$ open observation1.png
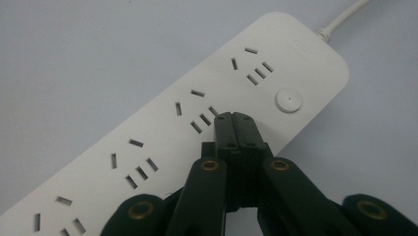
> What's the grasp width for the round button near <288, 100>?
1.5 centimetres
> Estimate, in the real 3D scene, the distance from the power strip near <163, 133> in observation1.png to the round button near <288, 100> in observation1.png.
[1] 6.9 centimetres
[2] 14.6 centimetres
1
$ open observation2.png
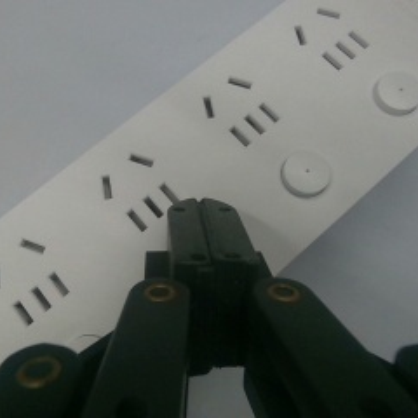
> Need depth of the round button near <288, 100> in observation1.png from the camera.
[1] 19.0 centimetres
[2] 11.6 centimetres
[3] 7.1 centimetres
2
